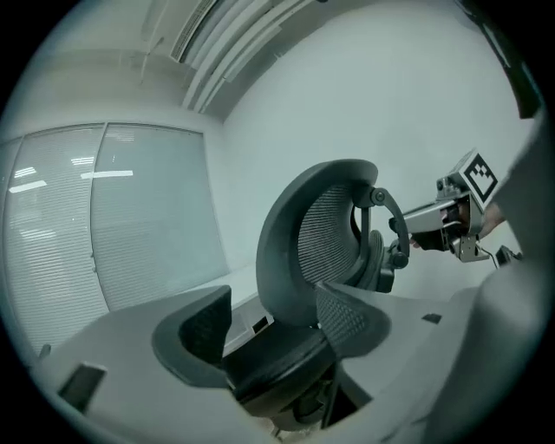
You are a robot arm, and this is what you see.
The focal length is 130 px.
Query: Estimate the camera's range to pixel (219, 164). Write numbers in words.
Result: one hundred thirty-seven centimetres
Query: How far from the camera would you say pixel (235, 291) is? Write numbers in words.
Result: seventy-one centimetres
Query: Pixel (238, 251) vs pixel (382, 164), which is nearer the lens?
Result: pixel (382, 164)
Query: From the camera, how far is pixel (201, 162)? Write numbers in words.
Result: one hundred twenty-two centimetres
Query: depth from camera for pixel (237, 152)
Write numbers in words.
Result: one hundred thirty centimetres
